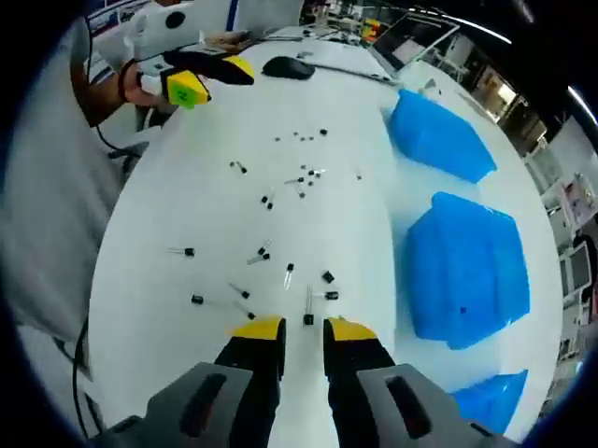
The distance between the lens and the white table at (187, 159) is 18.5 centimetres.
The distance between the lens and the spot at (393, 203) is 18.7 centimetres.
The distance between the lens and the spot at (459, 190) is 21.5 centimetres.
The distance between the lens and the spot at (149, 153) is 18.6 centimetres.
